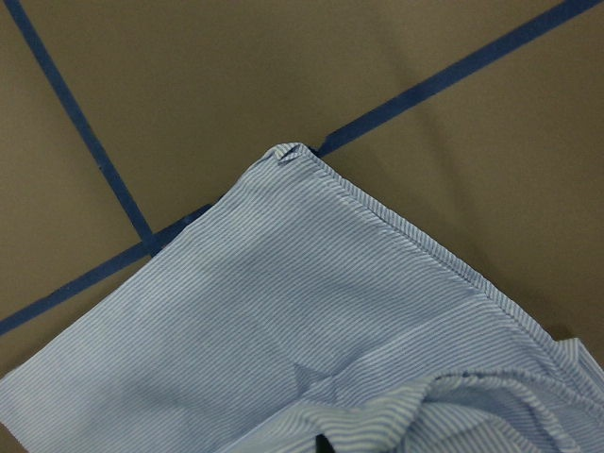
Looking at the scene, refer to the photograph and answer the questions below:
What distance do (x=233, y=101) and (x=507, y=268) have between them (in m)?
0.188

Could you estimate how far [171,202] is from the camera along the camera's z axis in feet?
0.934

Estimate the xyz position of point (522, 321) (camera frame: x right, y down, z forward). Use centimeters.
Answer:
(12.1, 5.3, 24.0)

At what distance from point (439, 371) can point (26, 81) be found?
0.318m

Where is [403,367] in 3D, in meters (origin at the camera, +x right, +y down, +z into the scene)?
(0.058, 0.083, 0.254)

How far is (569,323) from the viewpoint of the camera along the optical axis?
0.245 metres

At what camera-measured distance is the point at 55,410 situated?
0.320 meters

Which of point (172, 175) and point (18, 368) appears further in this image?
point (18, 368)

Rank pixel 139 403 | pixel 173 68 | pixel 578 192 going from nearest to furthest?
pixel 578 192 → pixel 173 68 → pixel 139 403

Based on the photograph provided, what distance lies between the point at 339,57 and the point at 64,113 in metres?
0.182

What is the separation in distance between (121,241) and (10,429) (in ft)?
0.572

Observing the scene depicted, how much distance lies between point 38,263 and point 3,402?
0.365 feet

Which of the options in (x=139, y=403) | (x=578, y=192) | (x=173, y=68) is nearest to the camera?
(x=578, y=192)

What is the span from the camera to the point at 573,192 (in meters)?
0.238

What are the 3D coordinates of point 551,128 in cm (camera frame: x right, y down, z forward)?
(13.5, -5.2, 23.6)

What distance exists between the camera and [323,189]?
247 mm

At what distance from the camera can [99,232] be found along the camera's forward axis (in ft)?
0.973

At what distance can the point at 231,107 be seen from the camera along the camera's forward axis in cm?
26.7

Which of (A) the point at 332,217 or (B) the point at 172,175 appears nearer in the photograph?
(A) the point at 332,217

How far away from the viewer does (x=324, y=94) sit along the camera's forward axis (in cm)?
25.6

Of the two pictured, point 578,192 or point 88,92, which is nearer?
point 578,192

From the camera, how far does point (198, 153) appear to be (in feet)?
0.904

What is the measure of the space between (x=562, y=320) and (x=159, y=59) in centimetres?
28.3
